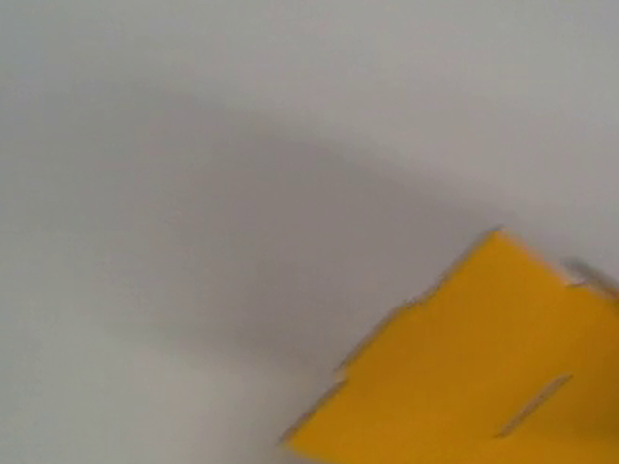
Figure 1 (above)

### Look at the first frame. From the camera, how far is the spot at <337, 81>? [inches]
15.8 inches

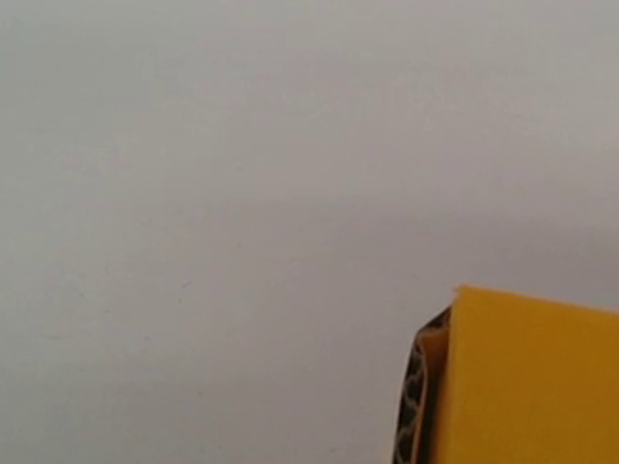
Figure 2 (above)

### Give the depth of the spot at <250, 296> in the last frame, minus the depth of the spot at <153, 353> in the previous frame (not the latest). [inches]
-5.1 inches

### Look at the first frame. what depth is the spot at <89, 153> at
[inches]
12.7 inches

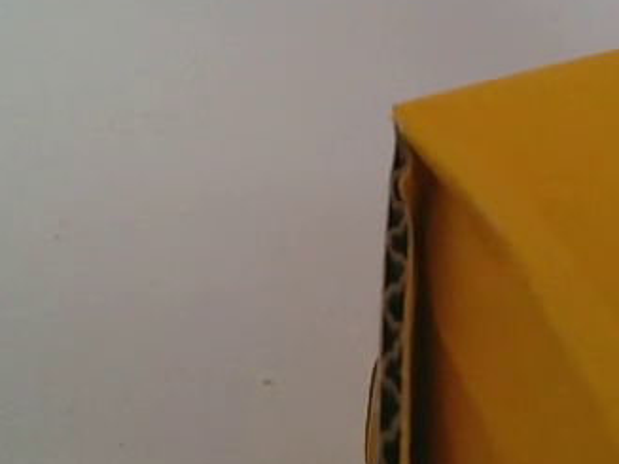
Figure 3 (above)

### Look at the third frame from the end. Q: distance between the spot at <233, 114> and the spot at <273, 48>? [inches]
2.0 inches

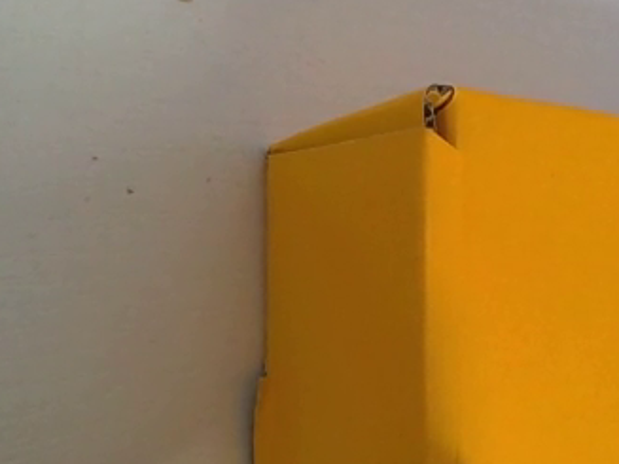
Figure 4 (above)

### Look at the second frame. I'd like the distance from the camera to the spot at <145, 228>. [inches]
7.1 inches

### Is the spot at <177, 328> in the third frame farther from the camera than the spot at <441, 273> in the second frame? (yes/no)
Yes

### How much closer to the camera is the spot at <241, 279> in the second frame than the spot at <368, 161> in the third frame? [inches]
2.6 inches

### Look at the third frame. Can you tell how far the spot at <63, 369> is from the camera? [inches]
7.8 inches

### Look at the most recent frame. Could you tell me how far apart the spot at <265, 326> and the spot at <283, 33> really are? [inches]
1.8 inches

